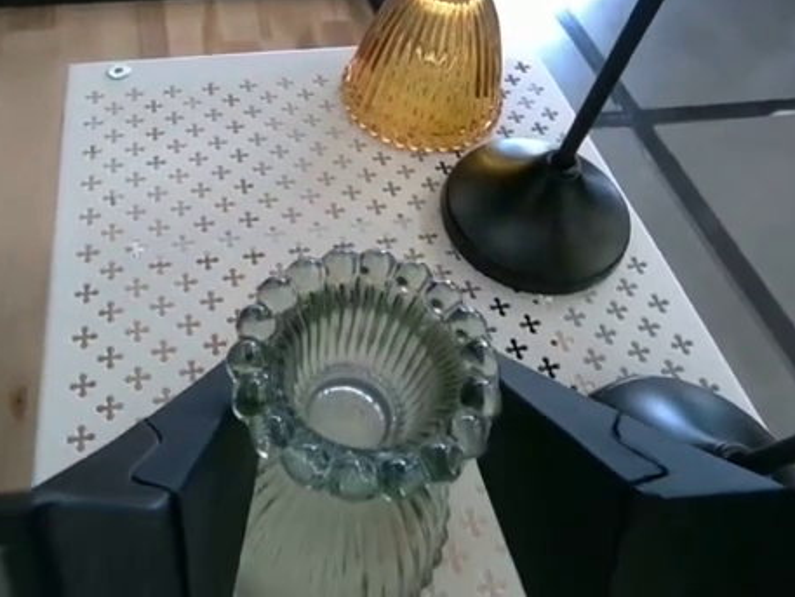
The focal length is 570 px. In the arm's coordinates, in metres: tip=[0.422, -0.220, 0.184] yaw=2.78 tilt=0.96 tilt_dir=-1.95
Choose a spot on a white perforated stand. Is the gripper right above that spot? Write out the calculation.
White perforated stand: pixel (187, 199)
Where the gripper would land: (372, 376)
Gap right in the image ≈ -0.059 m
Gap up in the image ≈ 0.095 m
Image right, in the arm's axes = (cos(yaw), sin(yaw)) = (cos(2.78), sin(2.78)) = (-0.935, 0.354)
Image up, in the arm's axes = (-sin(yaw), cos(yaw)) = (-0.354, -0.935)
Move = gap right × image right + gap up × image up = -0.059 × (-0.935, 0.354) + 0.095 × (-0.354, -0.935) = (0.022, -0.110) m
Goal = tip + move = (0.422, -0.220) + (0.022, -0.110) = (0.444, -0.330) m
Length of the move = √(0.022² + (-0.110)²) = 0.112 m
Lined up (within 0.02 m)? 0.112 ≥ 0.02, so no
